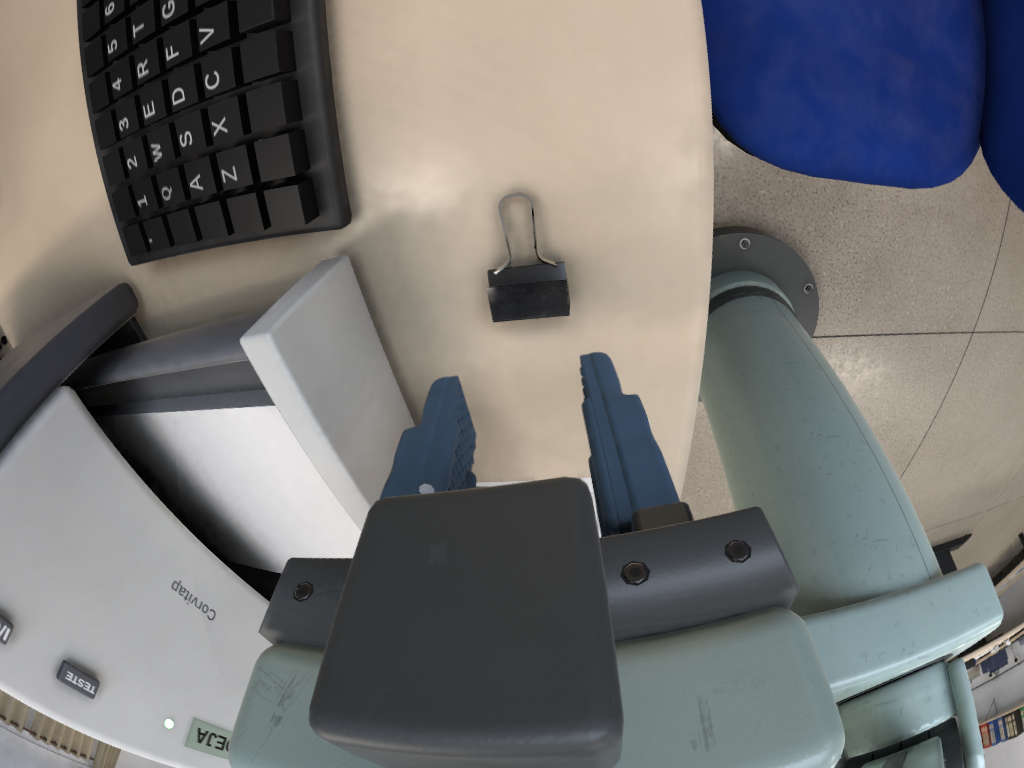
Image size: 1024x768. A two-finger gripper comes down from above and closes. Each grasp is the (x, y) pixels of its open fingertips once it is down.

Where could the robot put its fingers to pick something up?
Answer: [[443, 278], [615, 273]]

